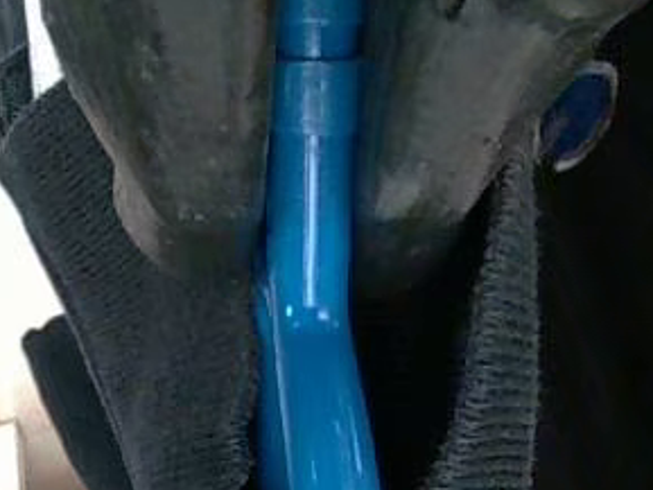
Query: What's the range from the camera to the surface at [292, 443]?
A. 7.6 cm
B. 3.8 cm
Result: A
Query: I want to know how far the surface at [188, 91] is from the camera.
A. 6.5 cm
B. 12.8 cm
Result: A
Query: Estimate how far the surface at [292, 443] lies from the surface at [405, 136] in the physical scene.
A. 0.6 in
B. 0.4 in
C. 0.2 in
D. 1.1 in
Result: D
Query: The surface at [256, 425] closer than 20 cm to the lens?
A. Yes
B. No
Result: A
